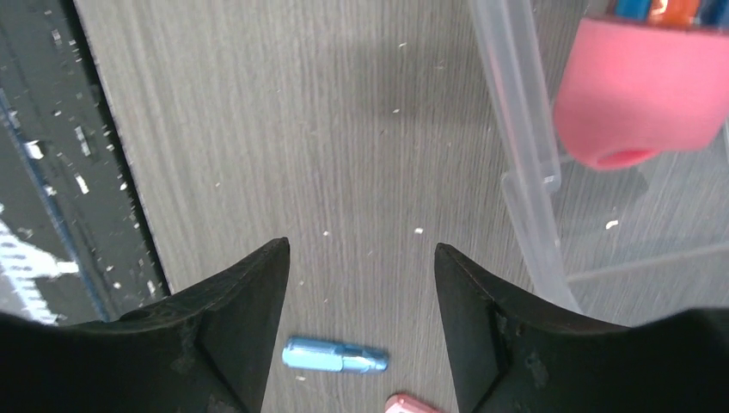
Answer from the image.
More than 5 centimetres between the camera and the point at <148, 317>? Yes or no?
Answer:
yes
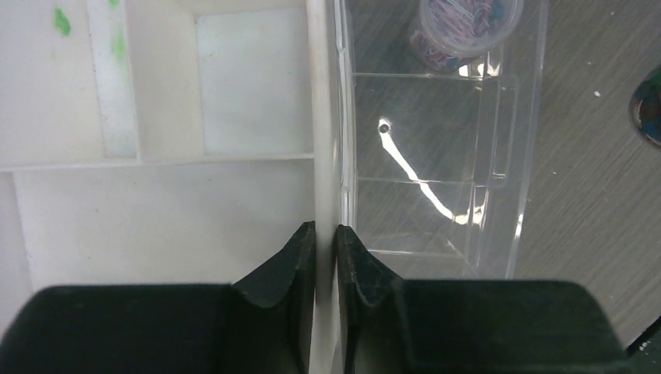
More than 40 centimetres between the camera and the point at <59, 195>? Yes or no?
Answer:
no
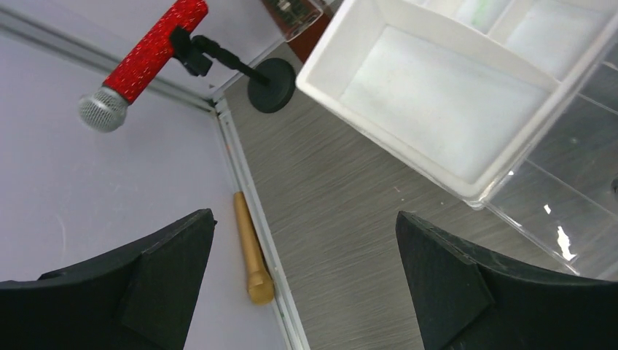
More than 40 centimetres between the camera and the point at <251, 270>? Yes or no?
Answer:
yes
